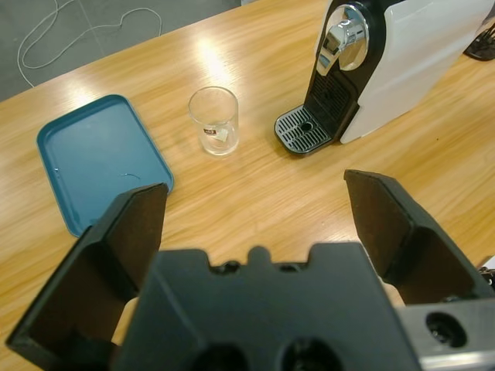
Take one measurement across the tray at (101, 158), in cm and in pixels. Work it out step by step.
True span ≈ 17.1 cm
Opposite edges: (51, 185), (149, 137)
Span in pixels = √((149 − 51)² + (185 − 137)²) = 109 px
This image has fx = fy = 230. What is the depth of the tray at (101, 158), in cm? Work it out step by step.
Depth = focal length × true span ÷ span in pixels = 230 × 17.1 ÷ 109 = 36.1 cm
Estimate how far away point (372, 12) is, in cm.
22.3
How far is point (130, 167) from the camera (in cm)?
38.4
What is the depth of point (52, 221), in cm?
35.2
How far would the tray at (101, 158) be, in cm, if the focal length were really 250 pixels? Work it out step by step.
Depth = focal length × true span ÷ span in pixels = 250 × 17.1 ÷ 109 = 39.2 cm
